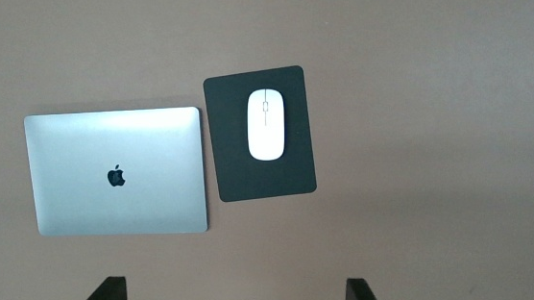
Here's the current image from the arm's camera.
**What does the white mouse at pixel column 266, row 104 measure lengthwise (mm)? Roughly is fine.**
114 mm

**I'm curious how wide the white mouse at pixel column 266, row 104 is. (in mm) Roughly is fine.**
57 mm

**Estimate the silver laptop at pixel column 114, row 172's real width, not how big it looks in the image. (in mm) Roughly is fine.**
210 mm

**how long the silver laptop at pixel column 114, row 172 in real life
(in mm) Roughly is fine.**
303 mm

